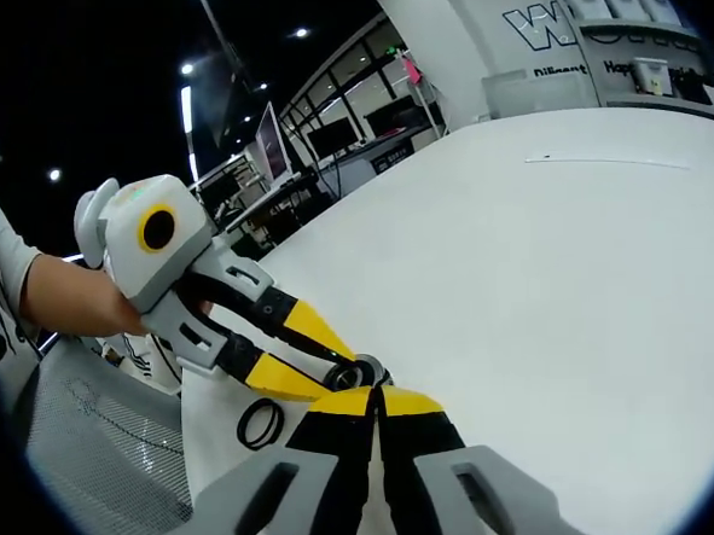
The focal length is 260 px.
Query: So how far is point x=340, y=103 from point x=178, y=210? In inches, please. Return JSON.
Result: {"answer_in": 175.2}
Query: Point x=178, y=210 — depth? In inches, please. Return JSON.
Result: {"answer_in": 4.8}
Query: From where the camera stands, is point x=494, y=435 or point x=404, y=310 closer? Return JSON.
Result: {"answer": "point x=494, y=435"}
